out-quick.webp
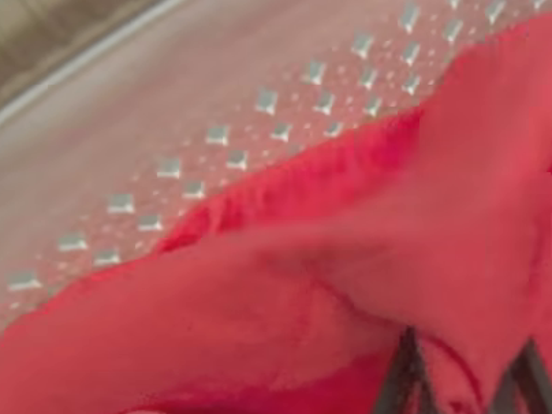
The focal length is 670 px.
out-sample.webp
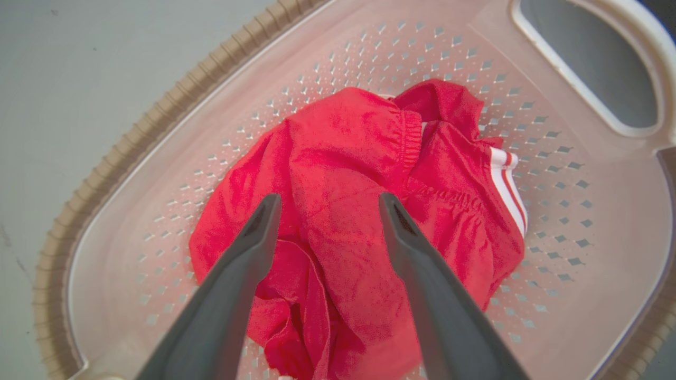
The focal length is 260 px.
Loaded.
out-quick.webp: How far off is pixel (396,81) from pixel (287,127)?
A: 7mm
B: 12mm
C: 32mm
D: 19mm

C

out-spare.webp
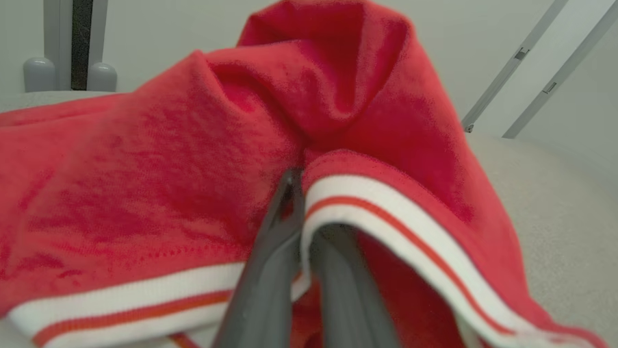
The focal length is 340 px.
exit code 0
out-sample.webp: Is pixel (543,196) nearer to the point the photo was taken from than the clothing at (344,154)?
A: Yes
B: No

B

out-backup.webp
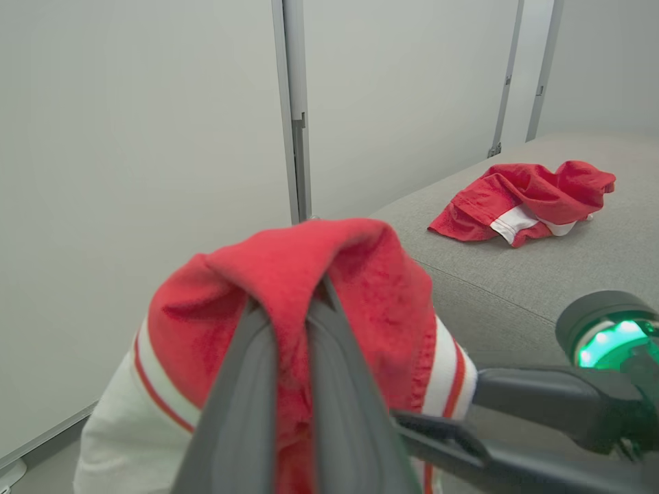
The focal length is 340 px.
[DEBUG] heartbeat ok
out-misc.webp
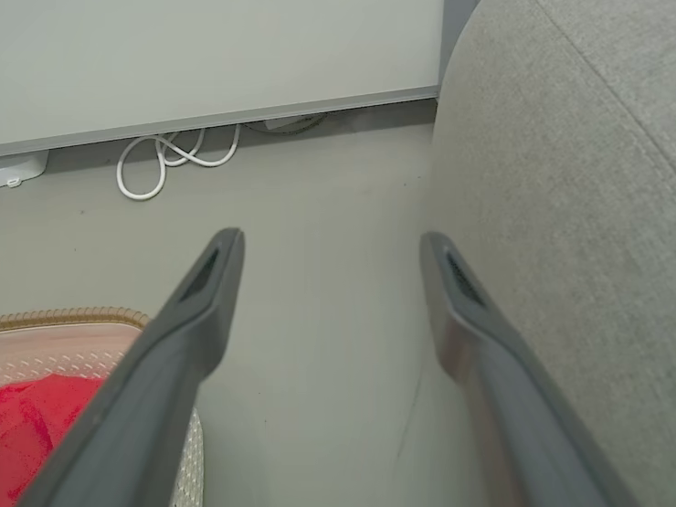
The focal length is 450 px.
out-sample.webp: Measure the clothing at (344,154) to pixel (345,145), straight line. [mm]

5mm

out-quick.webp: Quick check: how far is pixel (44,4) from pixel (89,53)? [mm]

12mm

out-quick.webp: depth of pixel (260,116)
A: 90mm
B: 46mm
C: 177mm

C

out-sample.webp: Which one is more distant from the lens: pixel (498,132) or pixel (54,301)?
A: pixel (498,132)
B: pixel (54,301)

A

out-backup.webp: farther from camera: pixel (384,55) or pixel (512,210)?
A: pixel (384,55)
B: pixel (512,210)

A

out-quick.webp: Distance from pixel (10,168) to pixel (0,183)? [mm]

4mm

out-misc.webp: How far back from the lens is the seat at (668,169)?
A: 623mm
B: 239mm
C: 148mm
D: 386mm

C

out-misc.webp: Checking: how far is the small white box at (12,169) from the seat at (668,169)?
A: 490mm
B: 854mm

B

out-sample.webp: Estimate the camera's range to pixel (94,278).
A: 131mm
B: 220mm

A

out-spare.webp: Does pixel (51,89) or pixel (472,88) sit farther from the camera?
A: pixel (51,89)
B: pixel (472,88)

B

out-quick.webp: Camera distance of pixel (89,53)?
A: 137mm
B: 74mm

A

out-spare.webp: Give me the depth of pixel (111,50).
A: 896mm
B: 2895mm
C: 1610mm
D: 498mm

D

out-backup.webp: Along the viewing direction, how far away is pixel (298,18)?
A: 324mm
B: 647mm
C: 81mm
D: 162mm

B

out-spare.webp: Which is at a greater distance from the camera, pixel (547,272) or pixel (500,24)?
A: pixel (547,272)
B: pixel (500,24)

B

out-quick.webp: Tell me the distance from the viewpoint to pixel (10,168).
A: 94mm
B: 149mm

B

